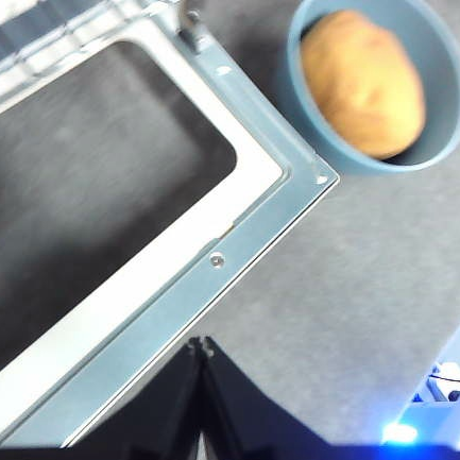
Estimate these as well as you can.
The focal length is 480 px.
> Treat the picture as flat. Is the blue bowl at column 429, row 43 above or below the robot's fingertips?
Above.
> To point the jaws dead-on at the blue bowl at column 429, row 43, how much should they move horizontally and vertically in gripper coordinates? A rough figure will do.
Right 14 cm; up 9 cm.
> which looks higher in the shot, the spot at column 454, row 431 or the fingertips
The fingertips.
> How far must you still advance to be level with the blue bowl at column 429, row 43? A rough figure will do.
Approximately 23 cm.
